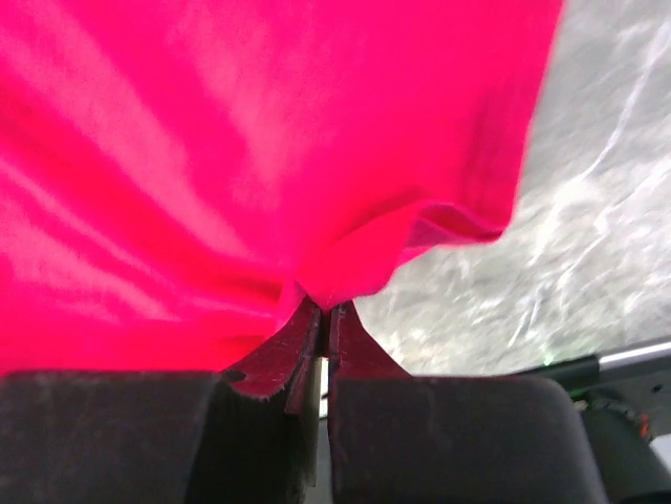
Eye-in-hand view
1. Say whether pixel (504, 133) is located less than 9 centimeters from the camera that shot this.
no
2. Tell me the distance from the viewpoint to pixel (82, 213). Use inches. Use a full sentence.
In this image, the depth of pixel (82, 213) is roughly 6.6 inches.
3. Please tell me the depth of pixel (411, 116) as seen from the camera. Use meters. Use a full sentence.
Measured from the camera, pixel (411, 116) is 0.160 meters away.
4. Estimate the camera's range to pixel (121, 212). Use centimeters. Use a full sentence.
Seen from the camera, pixel (121, 212) lies at a depth of 16.9 centimeters.
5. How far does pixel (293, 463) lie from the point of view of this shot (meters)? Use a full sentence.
Pixel (293, 463) is at a depth of 0.063 meters.
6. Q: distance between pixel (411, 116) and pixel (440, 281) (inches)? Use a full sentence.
A straight line from pixel (411, 116) to pixel (440, 281) would be 3.3 inches long.
